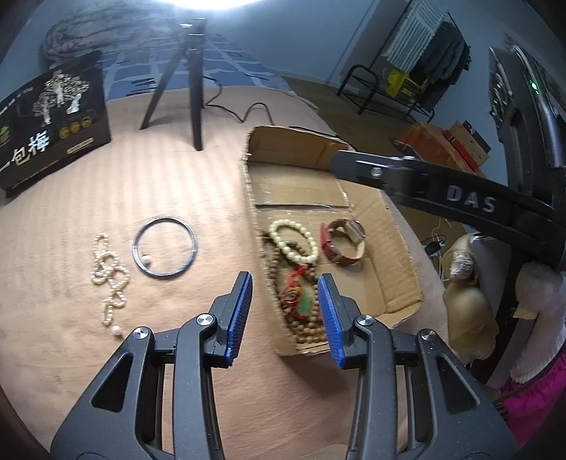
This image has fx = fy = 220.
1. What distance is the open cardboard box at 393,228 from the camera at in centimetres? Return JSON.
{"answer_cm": 25.7}
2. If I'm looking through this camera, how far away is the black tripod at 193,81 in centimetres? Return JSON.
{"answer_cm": 24.3}
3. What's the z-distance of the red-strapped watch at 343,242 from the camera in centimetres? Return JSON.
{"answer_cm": 28.3}
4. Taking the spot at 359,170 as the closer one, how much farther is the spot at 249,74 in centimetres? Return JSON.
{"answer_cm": 44.7}
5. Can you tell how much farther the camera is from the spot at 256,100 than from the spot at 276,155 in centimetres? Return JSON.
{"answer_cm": 13.4}
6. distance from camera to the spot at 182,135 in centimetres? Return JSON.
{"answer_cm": 30.8}
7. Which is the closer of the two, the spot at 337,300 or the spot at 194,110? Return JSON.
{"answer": "spot at 337,300"}
